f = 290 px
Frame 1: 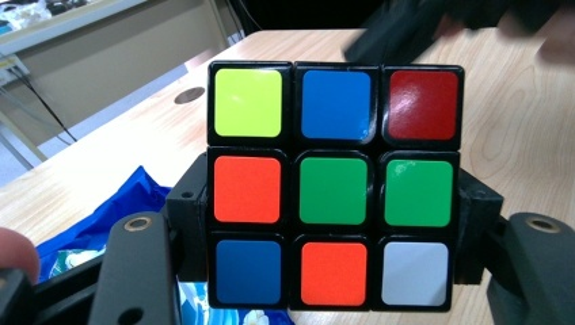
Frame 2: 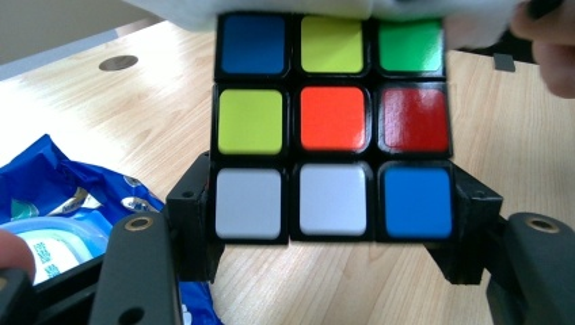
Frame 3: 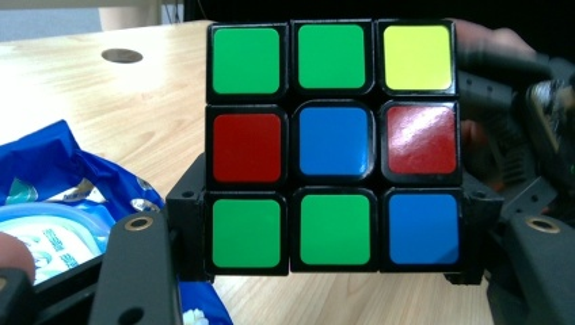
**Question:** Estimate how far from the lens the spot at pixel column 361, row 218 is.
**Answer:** 72 mm

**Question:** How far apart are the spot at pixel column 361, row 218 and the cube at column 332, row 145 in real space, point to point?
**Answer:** 19 mm

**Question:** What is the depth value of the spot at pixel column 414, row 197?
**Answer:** 71 mm

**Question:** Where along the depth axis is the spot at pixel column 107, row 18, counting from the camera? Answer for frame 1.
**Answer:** 1336 mm

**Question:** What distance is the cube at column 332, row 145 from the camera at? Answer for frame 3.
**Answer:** 72 mm

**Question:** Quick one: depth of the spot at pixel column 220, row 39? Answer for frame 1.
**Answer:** 1816 mm

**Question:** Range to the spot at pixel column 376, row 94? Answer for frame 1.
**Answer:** 70 mm

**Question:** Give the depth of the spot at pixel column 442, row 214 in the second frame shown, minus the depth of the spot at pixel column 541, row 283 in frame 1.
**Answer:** 21 mm

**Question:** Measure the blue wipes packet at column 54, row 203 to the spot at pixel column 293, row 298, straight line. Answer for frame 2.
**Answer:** 170 mm

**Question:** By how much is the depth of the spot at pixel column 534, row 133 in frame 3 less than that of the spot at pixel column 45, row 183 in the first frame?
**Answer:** 225 mm

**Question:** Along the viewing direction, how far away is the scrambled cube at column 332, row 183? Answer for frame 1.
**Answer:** 71 mm

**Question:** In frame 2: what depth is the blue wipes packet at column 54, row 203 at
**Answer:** 195 mm

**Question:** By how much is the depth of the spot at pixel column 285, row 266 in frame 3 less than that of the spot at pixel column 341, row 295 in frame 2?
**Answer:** 84 mm

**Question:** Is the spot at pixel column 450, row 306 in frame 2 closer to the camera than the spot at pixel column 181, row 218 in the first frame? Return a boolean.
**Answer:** false

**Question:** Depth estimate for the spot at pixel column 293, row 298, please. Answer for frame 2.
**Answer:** 158 mm

